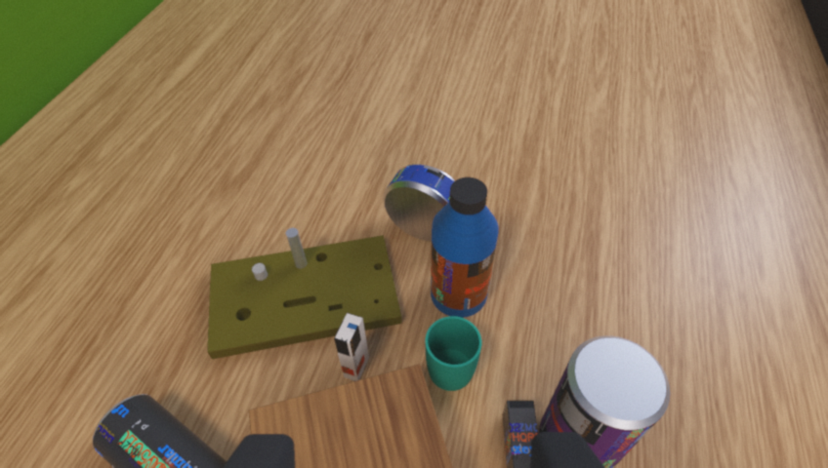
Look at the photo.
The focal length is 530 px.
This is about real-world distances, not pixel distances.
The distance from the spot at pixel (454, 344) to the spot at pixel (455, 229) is 11.9 cm.
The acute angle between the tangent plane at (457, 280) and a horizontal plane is 90 degrees.
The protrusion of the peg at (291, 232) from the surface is 5.1 cm.
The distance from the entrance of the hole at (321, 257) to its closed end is 1.2 cm.
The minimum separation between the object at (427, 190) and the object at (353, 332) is 14.6 cm.
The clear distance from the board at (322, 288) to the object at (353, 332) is 2.2 cm.
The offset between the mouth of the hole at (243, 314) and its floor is 1.2 cm.
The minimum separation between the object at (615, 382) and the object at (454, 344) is 6.5 cm.
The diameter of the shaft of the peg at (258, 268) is 1.2 cm.
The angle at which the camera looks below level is 51 degrees.
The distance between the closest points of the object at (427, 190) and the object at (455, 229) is 2.3 cm.
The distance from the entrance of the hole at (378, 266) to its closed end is 0.9 cm.
